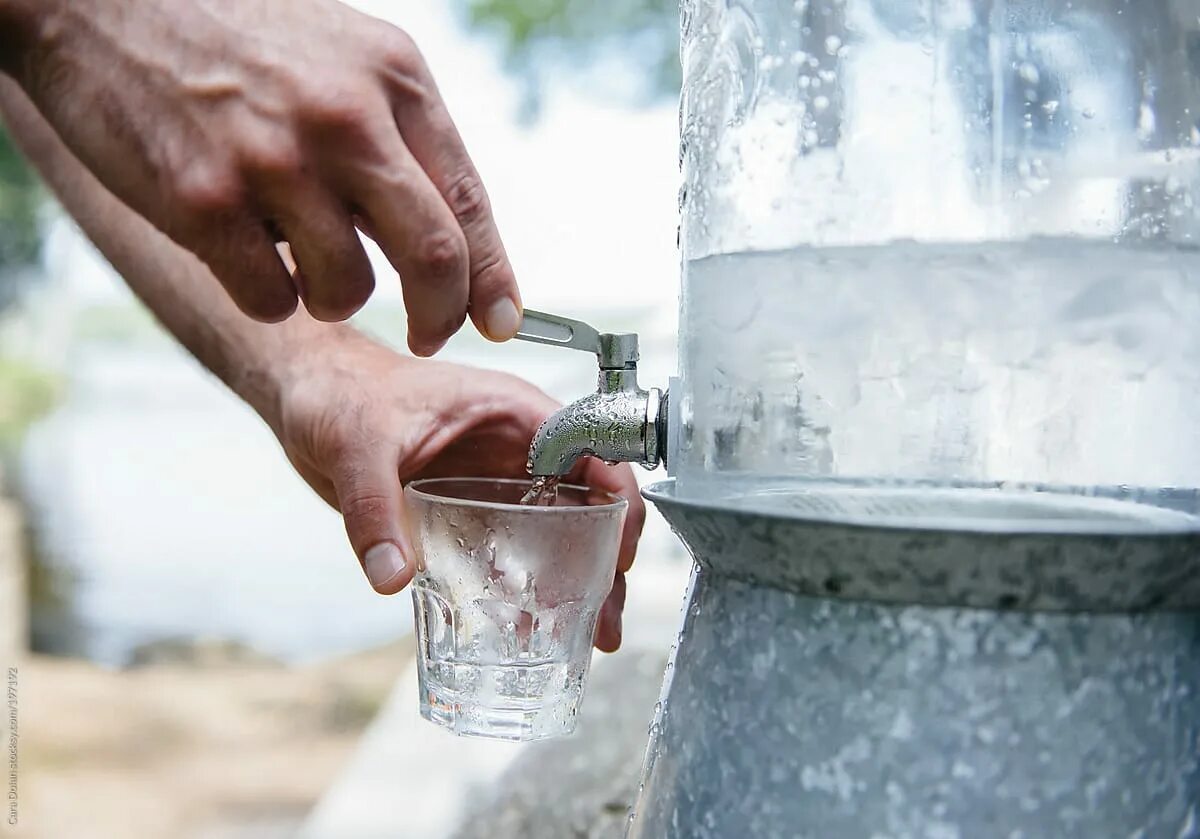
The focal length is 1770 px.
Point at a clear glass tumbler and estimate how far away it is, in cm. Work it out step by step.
Position in the image: (508, 603)
Endpoints: (496, 737), (517, 480)
Span in pixels = √((517 − 496)² + (737 − 480)²) = 258 px
Real span ≈ 9.2 cm
Depth = focal length × real span / span in pixels = 1770 × 9.2 / 258 = 63.1 cm
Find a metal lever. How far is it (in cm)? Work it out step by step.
Position in the image: (580, 339)
Endpoints: (521, 321), (636, 355)
Span in pixels = √((636 − 521)² + (355 − 321)²) = 120 px
Real span ≈ 4.1 cm
Depth = focal length × real span / span in pixels = 1770 × 4.1 / 120 = 60.5 cm
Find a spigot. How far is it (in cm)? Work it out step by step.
Position in the image: (600, 411)
Endpoints: (566, 318), (618, 461)
Span in pixels = √((618 − 566)² + (461 − 318)²) = 152 px
Real span ≈ 5.1 cm
Depth = focal length × real span / span in pixels = 1770 × 5.1 / 152 = 59.4 cm
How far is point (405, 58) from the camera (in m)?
0.548
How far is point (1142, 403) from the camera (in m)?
0.517
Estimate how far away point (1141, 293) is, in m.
0.521
